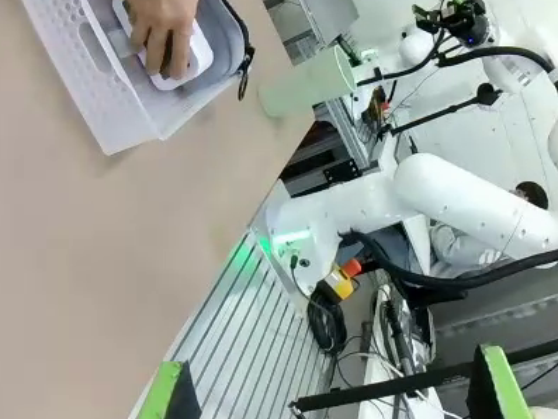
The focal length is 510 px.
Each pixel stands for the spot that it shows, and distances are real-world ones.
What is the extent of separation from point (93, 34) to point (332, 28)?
1762 mm

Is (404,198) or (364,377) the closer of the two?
(404,198)

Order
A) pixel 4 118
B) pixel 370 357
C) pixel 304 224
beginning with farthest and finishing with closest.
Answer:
pixel 370 357, pixel 304 224, pixel 4 118

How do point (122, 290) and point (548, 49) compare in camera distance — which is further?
point (548, 49)

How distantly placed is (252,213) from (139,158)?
23.2 cm

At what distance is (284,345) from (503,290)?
3025 millimetres

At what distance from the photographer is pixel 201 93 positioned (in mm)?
600

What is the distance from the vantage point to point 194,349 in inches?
29.13

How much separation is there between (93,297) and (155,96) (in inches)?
10.70

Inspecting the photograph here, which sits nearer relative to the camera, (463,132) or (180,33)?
(180,33)

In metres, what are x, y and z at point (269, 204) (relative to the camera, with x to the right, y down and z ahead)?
(-0.021, -0.010, 1.062)

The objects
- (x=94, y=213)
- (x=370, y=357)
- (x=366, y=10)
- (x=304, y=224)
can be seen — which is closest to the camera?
(x=94, y=213)

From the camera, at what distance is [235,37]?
24.17 inches

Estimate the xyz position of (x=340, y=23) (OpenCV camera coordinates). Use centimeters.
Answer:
(28.0, -85.3, 222.2)

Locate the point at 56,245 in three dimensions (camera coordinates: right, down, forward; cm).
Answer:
(-18.8, 3.0, 40.4)

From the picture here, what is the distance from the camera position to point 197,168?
2.094ft

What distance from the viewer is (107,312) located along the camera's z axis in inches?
16.96

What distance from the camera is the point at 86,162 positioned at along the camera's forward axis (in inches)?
18.27

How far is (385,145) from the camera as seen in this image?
2.500 meters

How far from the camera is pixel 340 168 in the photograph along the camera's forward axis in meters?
2.304

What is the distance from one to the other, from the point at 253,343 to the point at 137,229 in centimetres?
45.7

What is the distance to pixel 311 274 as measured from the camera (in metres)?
1.084

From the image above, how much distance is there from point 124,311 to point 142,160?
0.175m
